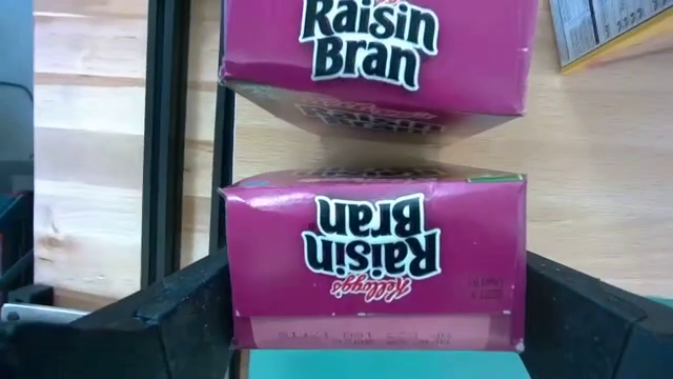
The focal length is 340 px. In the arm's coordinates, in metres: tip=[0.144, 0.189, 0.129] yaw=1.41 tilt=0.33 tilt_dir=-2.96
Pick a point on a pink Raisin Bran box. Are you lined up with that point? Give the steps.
Pink Raisin Bran box: at (376, 253)
Going straight down, the gripper lands at: (370, 252)
Error right in the picture ≈ 0.003 m
Error up in the picture ≈ 0.008 m
Picture right, in the arm's axes = (cos(yaw), sin(yaw)) = (cos(1.41), sin(1.41)) = (0.160, 0.987)
Picture up, in the arm's axes = (-sin(yaw), cos(yaw)) = (-0.987, 0.160)
Move = error right × picture right + error up × picture up = 0.003 × (0.160, 0.987) + 0.008 × (-0.987, 0.160) = (-0.007, 0.004) m
New position = tip + move = (0.144, 0.189) + (-0.007, 0.004) = (0.137, 0.193) m
Length of the move = √((-0.007)² + 0.004²) = 0.008 m
Lined up (within 0.02 m)? 0.008 < 0.02, so yes
